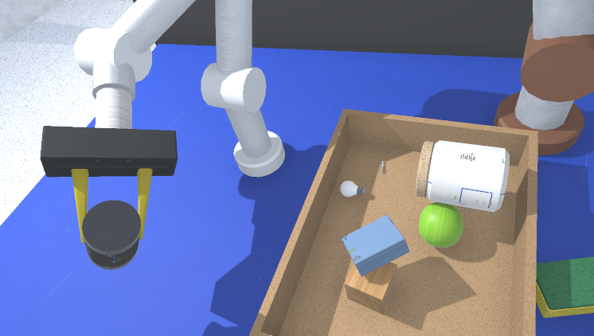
**Question:** When you look at this photo, can you tell me which of the two, the bottle located at <111, 234> or the point at <50, 123>, is positioned farther away from the camera that took it?
**Answer:** The point at <50, 123>

**Question:** Let me know the depth of the box located at <375, 245>. Round it. Write numbers in words.
**Answer:** Fifty centimetres

**Question:** How much distance lies between the block located at <372, 287> and the box located at <375, 245>, point to point? Round it. Write numbers in words.
**Answer:** Five centimetres

